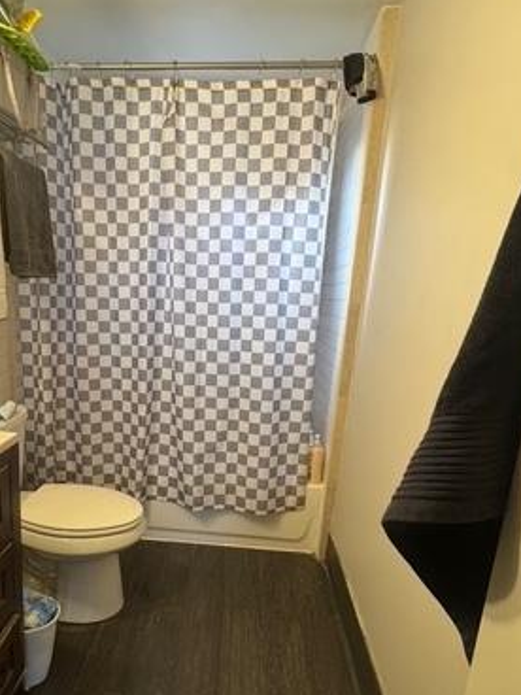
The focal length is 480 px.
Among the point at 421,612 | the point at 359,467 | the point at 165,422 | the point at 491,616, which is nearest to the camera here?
the point at 491,616

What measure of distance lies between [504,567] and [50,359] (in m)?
1.98

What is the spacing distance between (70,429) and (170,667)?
1.12 meters

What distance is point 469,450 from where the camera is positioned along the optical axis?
1.77 feet

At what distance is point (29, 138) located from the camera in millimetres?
1725

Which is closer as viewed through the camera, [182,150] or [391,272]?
[391,272]

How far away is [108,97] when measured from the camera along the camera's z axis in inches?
78.9

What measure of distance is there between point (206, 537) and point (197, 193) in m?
1.60

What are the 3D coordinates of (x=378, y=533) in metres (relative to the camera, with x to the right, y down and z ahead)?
(0.38, 0.61, 1.55)

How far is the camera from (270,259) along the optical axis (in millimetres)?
2090

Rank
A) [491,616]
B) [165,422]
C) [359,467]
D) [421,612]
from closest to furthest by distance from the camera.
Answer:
[491,616] < [421,612] < [359,467] < [165,422]

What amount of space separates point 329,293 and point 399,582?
1.43 meters

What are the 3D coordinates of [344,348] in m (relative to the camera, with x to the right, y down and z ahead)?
(0.34, 0.02, 2.07)

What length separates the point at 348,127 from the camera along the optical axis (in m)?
2.41

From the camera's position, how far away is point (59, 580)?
65.7 inches

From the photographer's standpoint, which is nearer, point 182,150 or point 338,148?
point 182,150

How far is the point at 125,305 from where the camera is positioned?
2.10 metres

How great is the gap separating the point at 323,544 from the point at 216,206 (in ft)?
5.24

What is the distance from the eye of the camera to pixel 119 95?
2009 mm

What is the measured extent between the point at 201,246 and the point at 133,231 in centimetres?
30

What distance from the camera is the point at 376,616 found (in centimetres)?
151

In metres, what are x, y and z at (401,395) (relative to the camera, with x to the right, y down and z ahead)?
(0.40, 0.15, 1.45)

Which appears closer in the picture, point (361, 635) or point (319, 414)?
point (361, 635)
